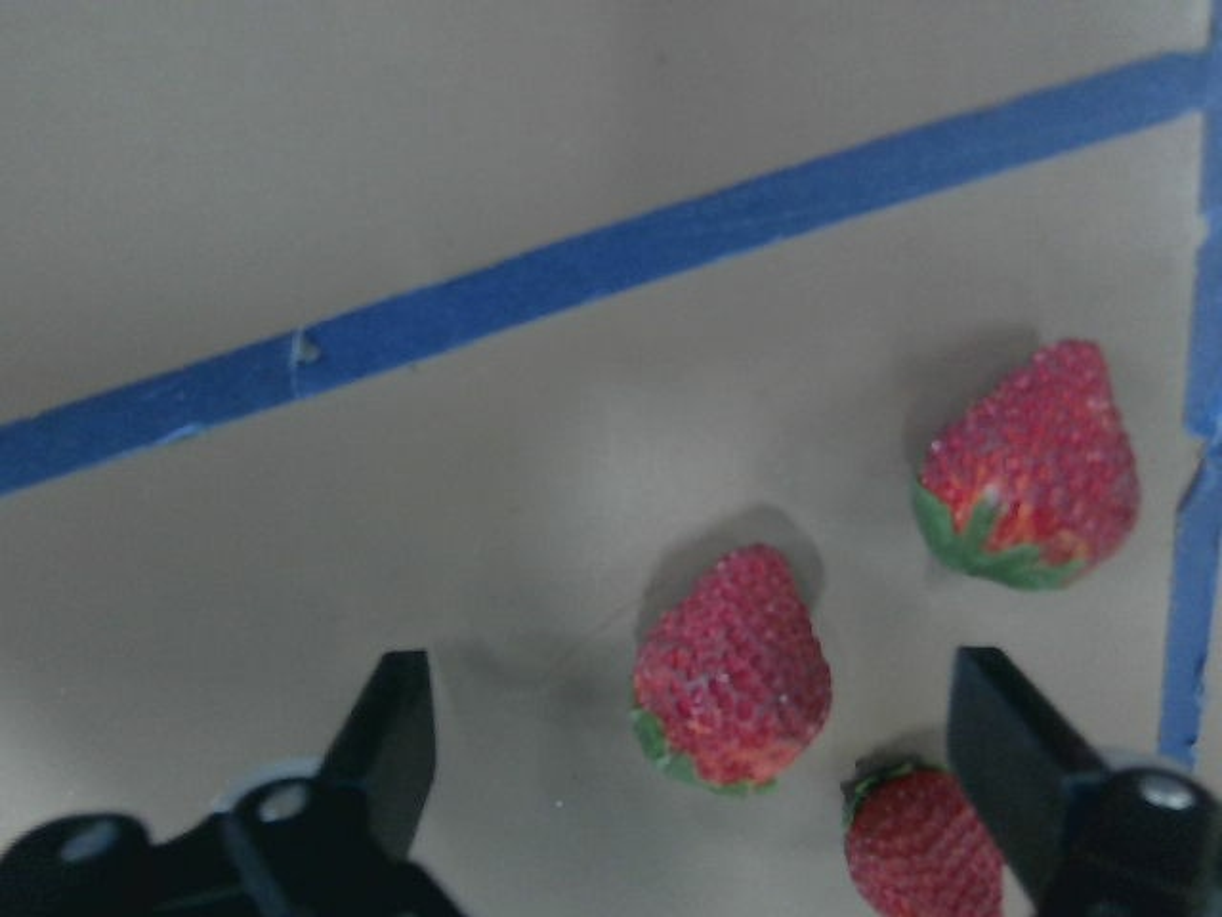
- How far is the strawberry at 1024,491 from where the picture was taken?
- It's 0.126m away.
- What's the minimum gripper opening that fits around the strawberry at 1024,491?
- 0.033m or so.
